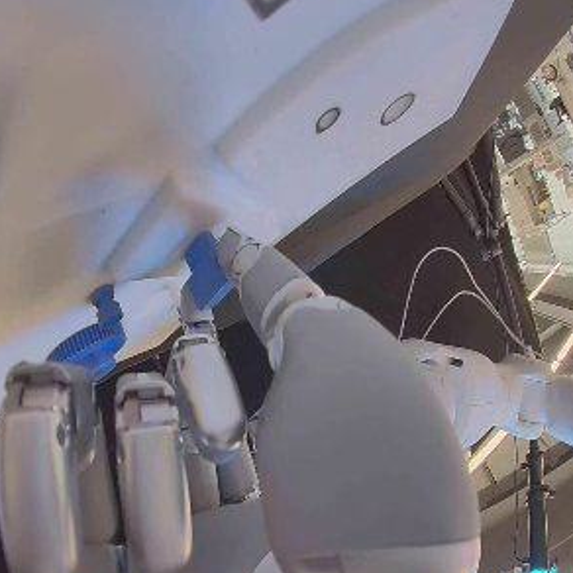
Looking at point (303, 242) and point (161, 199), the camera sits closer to point (161, 199).
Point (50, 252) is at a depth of 7.2 cm.
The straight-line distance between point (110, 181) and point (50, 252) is 3.2 cm.
